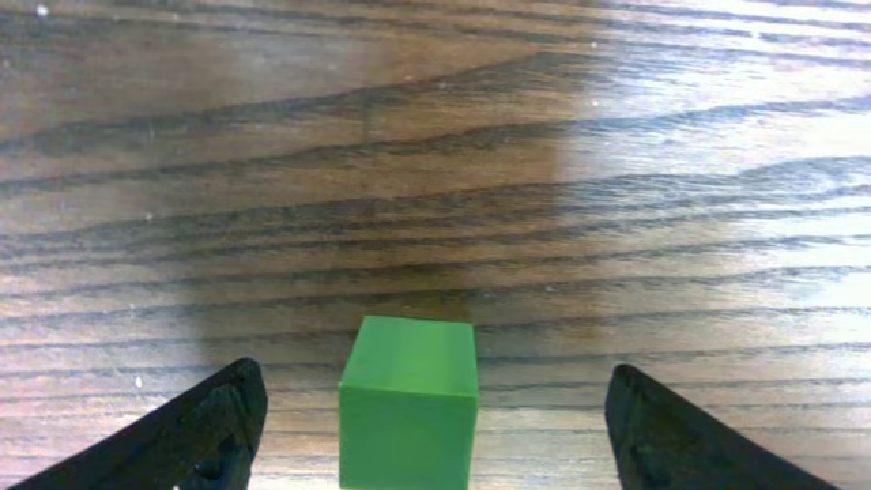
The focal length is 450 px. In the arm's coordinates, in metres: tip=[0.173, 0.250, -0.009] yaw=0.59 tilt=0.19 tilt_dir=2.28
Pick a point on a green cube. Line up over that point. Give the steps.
Green cube: pixel (410, 403)
Spot straight below the gripper: (434, 386)
Error right in the picture ~ -0.004 m
Error up in the picture ~ 0.007 m, after correcting for the viewing angle (in raw pixels, the point is below the landing spot)
Picture right, in the arm's axes = (cos(yaw), sin(yaw)) = (cos(0.59), sin(0.59)) = (0.831, 0.556)
Picture up, in the arm's axes = (-sin(yaw), cos(yaw)) = (-0.556, 0.831)
Move = error right * picture right + error up * picture up = -0.004 * (0.831, 0.556) + 0.007 * (-0.556, 0.831) = (-0.007, 0.004) m
Target = tip + move = (0.173, 0.250) + (-0.007, 0.004) = (0.166, 0.254) m
Length of the move = sqrt((-0.007)**2 + 0.004**2) = 0.008 m
Lined up already (within 0.02 m)? 0.008 < 0.02, so yes
